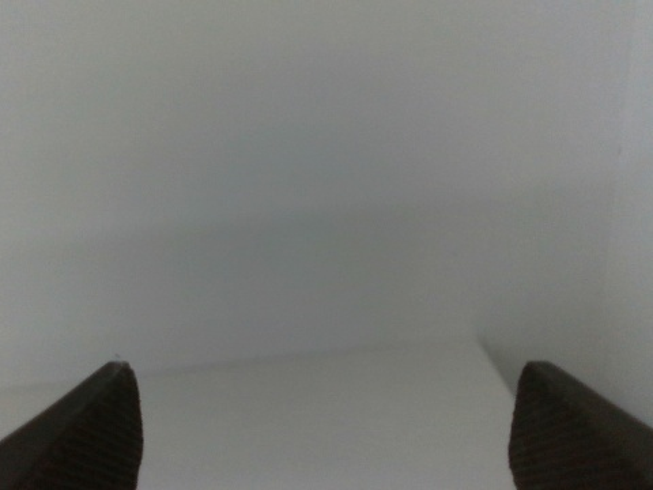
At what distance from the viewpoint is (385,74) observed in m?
0.581

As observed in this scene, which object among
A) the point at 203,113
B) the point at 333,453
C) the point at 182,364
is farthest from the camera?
the point at 182,364

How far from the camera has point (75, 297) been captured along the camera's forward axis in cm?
64.3

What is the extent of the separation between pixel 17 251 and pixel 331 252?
322 millimetres

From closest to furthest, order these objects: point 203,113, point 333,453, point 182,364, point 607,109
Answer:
1. point 333,453
2. point 203,113
3. point 607,109
4. point 182,364

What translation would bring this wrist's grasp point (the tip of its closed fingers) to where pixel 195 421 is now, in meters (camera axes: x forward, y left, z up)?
(0.462, 0.125, -0.136)

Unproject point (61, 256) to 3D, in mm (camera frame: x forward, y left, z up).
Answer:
(622, 272, -12)

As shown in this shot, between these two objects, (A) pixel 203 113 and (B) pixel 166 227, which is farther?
(B) pixel 166 227

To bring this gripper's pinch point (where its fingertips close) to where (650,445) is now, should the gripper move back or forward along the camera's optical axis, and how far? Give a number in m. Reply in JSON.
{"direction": "back", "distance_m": 0.031}

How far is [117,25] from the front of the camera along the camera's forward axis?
541mm

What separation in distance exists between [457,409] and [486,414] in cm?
2.6

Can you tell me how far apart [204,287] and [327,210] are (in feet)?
0.511

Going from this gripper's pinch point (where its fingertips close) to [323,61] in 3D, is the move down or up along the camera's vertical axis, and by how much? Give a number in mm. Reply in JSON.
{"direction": "up", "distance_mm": 201}

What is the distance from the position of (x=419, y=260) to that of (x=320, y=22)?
0.263 meters

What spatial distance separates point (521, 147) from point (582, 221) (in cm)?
11.1

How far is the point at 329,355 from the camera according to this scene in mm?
675

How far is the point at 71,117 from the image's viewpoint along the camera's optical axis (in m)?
0.569

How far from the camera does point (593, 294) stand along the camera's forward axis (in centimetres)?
70.1

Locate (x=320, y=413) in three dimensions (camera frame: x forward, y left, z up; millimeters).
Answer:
(587, 6, -160)

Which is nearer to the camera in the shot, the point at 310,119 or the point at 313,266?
the point at 310,119

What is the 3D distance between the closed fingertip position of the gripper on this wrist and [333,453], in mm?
442

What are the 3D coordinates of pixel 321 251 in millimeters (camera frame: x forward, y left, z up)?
(646, 5, -6)

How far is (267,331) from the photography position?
2.235 feet

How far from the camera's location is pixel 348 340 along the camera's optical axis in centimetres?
69.4

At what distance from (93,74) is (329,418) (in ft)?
1.268

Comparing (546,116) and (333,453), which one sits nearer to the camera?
(333,453)

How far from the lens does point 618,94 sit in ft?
2.012
